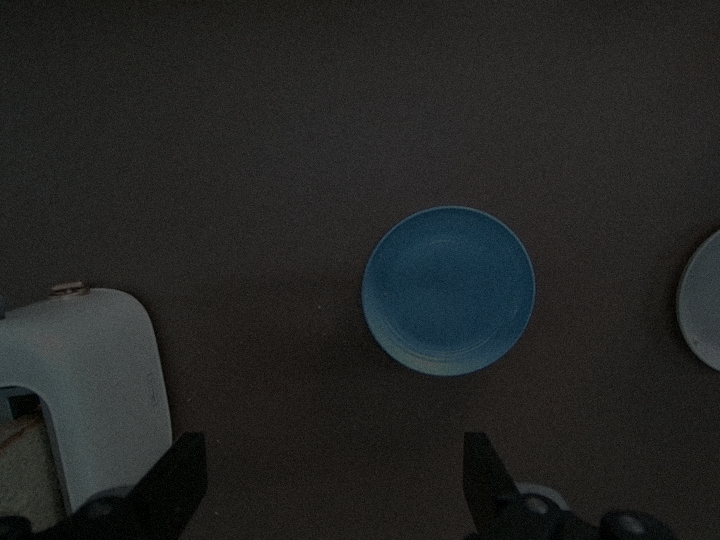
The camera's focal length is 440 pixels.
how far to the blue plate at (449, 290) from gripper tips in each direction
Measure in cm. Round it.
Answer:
11 right, 1 up and 35 forward
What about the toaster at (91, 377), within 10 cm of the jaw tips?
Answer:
Nope.
